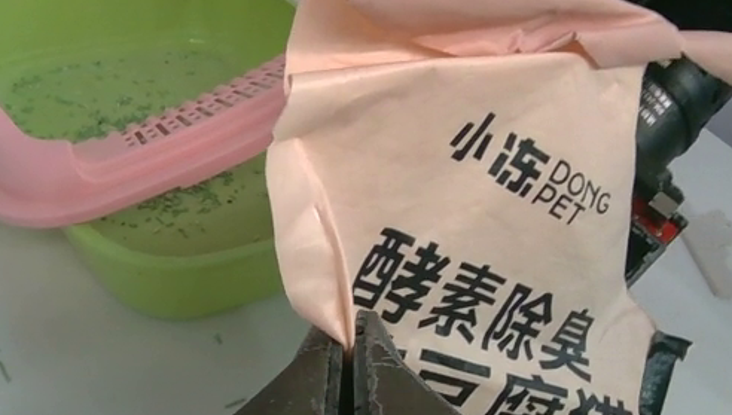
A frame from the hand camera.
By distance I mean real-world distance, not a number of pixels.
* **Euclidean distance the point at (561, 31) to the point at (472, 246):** 50 millimeters
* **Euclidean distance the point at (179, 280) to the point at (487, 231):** 236 millimeters
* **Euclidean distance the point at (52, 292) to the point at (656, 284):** 460 millimeters
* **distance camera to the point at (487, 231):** 145 millimeters
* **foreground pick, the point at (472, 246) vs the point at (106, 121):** The point at (472, 246)
